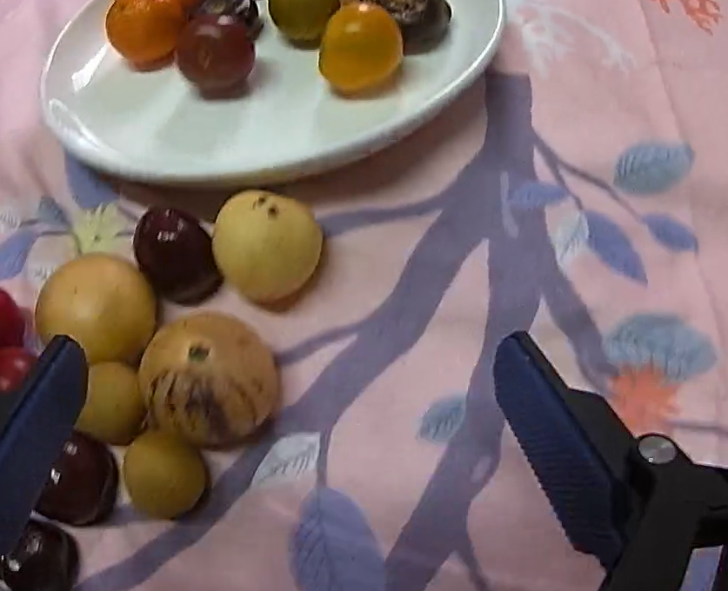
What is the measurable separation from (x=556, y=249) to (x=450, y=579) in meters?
0.120

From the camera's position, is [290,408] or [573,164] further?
[573,164]

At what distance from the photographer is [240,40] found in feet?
0.746

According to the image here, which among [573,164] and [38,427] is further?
[573,164]

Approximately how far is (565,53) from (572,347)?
0.166m

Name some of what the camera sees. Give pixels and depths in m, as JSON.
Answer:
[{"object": "striped melon-like fruit", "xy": [210, 378], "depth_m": 0.147}, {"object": "white plate", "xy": [215, 139], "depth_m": 0.235}, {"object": "yellow pear", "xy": [267, 248], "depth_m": 0.171}, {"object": "dark plum", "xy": [176, 256], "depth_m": 0.184}]

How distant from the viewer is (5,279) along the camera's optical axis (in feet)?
0.668

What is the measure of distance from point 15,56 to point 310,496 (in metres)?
0.371

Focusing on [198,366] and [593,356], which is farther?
[593,356]

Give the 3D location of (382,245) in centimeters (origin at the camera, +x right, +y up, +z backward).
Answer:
(0.7, 1.9, -20.2)

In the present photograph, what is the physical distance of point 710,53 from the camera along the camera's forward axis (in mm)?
237

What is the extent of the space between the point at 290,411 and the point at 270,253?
53 mm

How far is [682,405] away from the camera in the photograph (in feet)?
0.508

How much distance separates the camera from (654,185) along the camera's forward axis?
0.661 ft

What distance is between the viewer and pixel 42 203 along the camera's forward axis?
225 millimetres

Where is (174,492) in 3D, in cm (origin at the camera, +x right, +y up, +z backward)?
(-5.3, -6.1, -14.5)

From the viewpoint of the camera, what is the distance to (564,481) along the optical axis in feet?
0.293

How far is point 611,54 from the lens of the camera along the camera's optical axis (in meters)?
0.247
